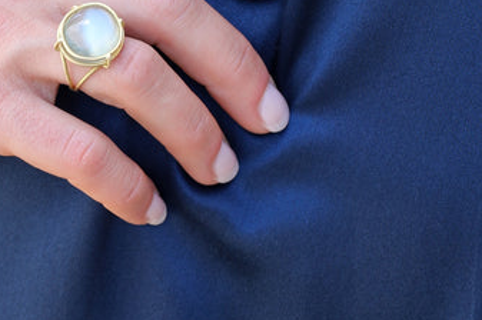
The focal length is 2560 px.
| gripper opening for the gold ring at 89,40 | 1.8 centimeters |
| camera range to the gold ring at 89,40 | 70.4 centimeters |
